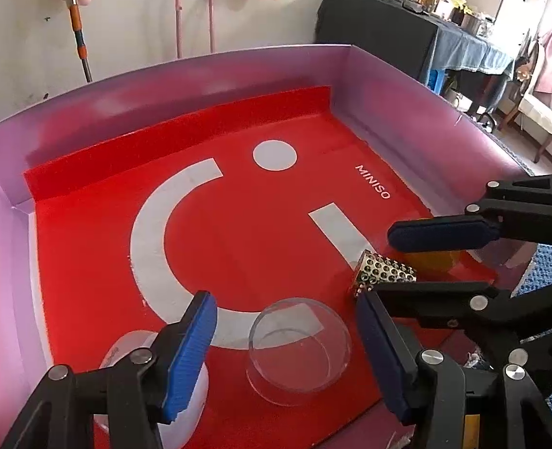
Q: Judge whether pixel [388, 150] lies more than 4 inches away from the camera. Yes or no?
A: Yes.
Q: Judge whether pixel [141, 268] lies more than 10 inches away from the camera. Yes or no?
A: No.
Q: Judge whether pixel [250, 45] lies more than 40 inches away from the camera. Yes or no?
A: Yes.
Q: Judge whether pixel [462, 314] lies more than 2.8 inches away from the camera. Yes or no?
A: Yes.
Q: Judge whether pixel [377, 69] lies more than 20 inches away from the camera. Yes or no?
A: No.
Q: Judge whether pixel [392, 373] lies more than 1 inch away from the camera. Yes or no?
A: Yes.
Q: Pixel [161, 300] is how far from the camera?
A: Approximately 5.5 inches.
Q: Pixel [388, 150] and pixel [377, 69]: distance?
A: 2.8 inches or so.
